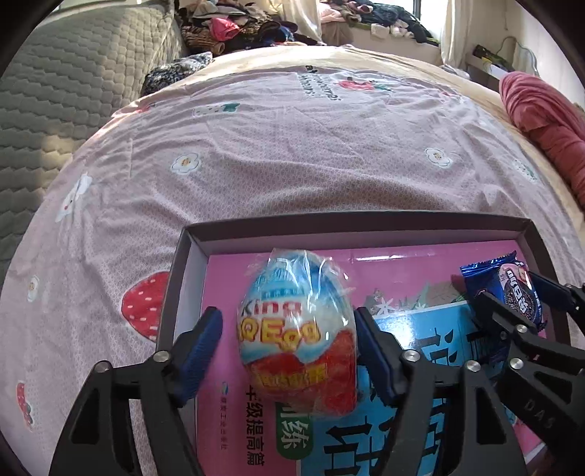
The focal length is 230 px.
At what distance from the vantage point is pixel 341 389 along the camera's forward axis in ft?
0.268

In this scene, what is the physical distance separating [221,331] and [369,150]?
20.2 centimetres

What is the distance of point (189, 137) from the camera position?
23.7cm

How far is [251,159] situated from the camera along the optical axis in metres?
0.193

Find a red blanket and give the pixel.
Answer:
[540,121]

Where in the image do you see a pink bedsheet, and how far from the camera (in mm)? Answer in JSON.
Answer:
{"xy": [292, 154], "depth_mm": 198}

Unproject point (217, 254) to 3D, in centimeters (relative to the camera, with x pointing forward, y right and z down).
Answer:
(14.7, -4.8, 0.2)

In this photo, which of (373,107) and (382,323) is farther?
(373,107)

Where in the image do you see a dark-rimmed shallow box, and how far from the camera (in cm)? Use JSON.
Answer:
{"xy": [347, 223], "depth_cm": 13.6}

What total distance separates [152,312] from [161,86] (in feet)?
2.876

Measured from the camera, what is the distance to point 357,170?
0.183 meters

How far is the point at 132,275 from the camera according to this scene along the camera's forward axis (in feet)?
0.484

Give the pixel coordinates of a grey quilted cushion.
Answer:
[73,73]

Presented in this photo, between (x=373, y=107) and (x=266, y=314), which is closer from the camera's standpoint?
(x=266, y=314)

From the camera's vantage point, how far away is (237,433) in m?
0.093

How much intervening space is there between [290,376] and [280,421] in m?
0.048

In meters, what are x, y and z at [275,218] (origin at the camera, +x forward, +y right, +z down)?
(0.133, -0.008, -0.019)

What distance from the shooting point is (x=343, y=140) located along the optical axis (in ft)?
0.680

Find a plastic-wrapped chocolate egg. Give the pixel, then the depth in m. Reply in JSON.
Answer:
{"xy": [298, 329], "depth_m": 0.078}

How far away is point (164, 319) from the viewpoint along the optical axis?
0.103 meters

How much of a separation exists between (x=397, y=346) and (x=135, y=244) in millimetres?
199
